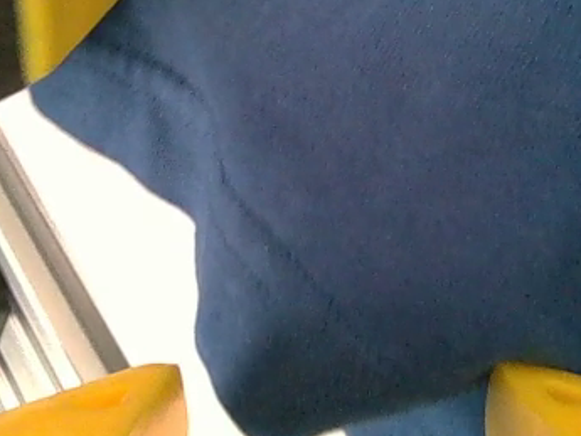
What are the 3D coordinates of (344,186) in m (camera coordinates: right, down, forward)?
(0.009, -0.006, 0.113)

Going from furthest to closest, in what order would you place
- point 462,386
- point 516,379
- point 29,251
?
point 29,251 → point 462,386 → point 516,379

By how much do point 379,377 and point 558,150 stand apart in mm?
46

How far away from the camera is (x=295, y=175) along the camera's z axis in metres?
0.118

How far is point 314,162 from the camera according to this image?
0.116 meters

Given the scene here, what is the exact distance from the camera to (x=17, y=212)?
0.724 feet

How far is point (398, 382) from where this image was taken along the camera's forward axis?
0.109 m

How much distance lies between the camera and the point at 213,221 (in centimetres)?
13.2

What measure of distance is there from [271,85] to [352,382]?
54 millimetres

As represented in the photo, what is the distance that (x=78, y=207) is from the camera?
0.195 metres

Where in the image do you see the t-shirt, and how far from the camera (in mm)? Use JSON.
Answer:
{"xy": [502, 44], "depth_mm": 91}

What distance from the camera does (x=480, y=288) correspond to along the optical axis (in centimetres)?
9.9

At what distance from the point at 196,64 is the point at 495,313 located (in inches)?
2.92

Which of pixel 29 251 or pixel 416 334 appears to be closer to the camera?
pixel 416 334

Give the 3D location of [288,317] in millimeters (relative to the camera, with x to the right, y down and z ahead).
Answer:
(0, 17, 118)

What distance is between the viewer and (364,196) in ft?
0.364

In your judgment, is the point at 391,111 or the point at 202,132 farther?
the point at 202,132

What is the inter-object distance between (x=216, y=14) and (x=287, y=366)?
0.220 ft
